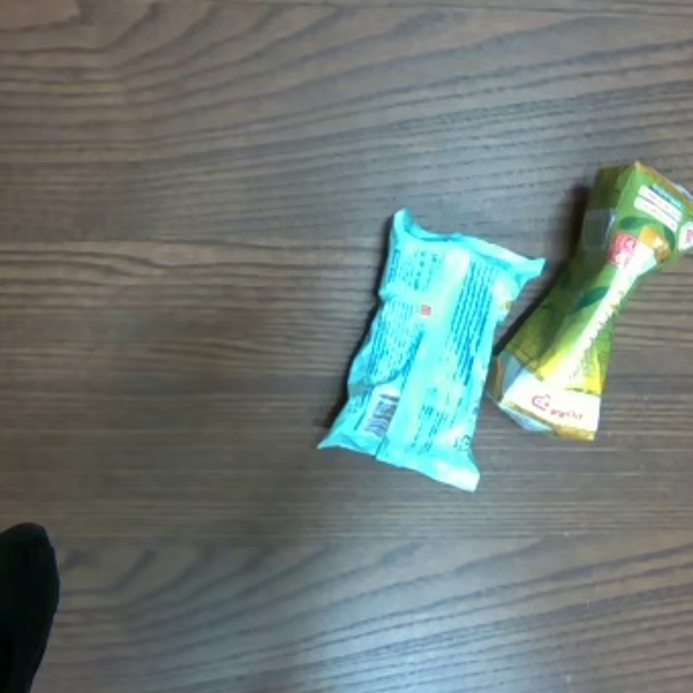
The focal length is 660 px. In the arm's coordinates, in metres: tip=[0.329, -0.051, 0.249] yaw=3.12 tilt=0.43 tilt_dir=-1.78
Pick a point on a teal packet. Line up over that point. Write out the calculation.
Teal packet: pixel (454, 283)
Spot straight below the gripper: (346, 380)
Gap right in the image ≈ 0.053 m
Gap up in the image ≈ 0.049 m
Image right, in the arm's axes = (cos(yaw), sin(yaw)) = (cos(3.12), sin(3.12)) = (-1.000, 0.022)
Image up, in the arm's axes = (-sin(yaw), cos(yaw)) = (-0.022, -1.000)
Move = gap right × image right + gap up × image up = 0.053 × (-1.000, 0.022) + 0.049 × (-0.022, -1.000) = (-0.054, -0.048) m
Target = tip + move = (0.329, -0.051) + (-0.054, -0.048) = (0.275, -0.099) m
Length of the move = √((-0.054)² + (-0.048)²) = 0.072 m
Lined up before moving (within 0.02 m)? 0.072 ≥ 0.02, so no
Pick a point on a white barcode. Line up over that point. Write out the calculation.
White barcode: pixel (385, 401)
Spot straight below the gripper: (346, 380)
Gap right in the image ≈ 0.019 m
Gap up in the image ≈ -0.010 m
Image right, in the arm's axes = (cos(yaw), sin(yaw)) = (cos(3.12), sin(3.12)) = (-1.000, 0.022)
Image up, in the arm's axes = (-sin(yaw), cos(yaw)) = (-0.022, -1.000)
Move = gap right × image right + gap up × image up = 0.019 × (-1.000, 0.022) + (-0.010) × (-0.022, -1.000) = (-0.019, 0.010) m
Target = tip + move = (0.329, -0.051) + (-0.019, 0.010) = (0.310, -0.041) m
Length of the move = √((-0.019)² + 0.010²) = 0.021 m
Lined up before moving (within 0.02 m)? 0.021 ≥ 0.02, so no
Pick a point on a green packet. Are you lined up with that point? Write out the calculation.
Green packet: pixel (647, 224)
Spot straight below the gripper: (346, 380)
Gap right in the image ≈ 0.132 m
Gap up in the image ≈ 0.075 m
Image right, in the arm's axes = (cos(yaw), sin(yaw)) = (cos(3.12), sin(3.12)) = (-1.000, 0.022)
Image up, in the arm's axes = (-sin(yaw), cos(yaw)) = (-0.022, -1.000)
Move = gap right × image right + gap up × image up = 0.132 × (-1.000, 0.022) + 0.075 × (-0.022, -1.000) = (-0.134, -0.072) m
Target = tip + move = (0.329, -0.051) + (-0.134, -0.072) = (0.195, -0.123) m
Length of the move = √((-0.134)² + (-0.072)²) = 0.152 m
Lined up (within 0.02 m)? 0.152 ≥ 0.02, so no
